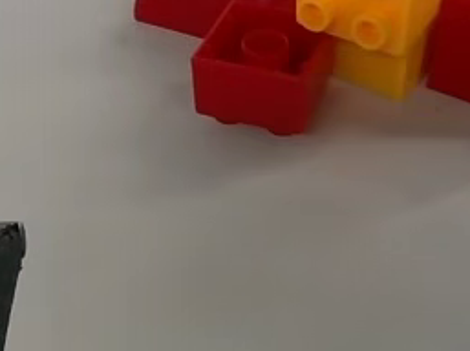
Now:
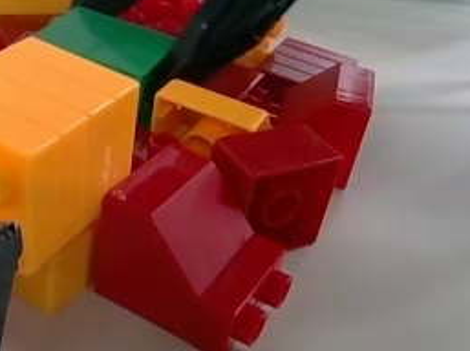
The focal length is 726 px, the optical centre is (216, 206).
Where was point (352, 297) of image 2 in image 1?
out of view
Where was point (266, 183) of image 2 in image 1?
out of view
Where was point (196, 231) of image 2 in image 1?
out of view
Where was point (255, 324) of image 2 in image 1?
out of view
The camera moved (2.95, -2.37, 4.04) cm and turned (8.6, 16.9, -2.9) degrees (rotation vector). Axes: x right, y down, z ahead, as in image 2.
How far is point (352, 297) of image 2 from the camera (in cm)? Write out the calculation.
Match in image 1: out of view, so can't triangulate
Depth ≈ 20.6 cm
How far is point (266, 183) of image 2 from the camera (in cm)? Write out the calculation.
Match in image 1: out of view, so can't triangulate
Depth ≈ 19.0 cm
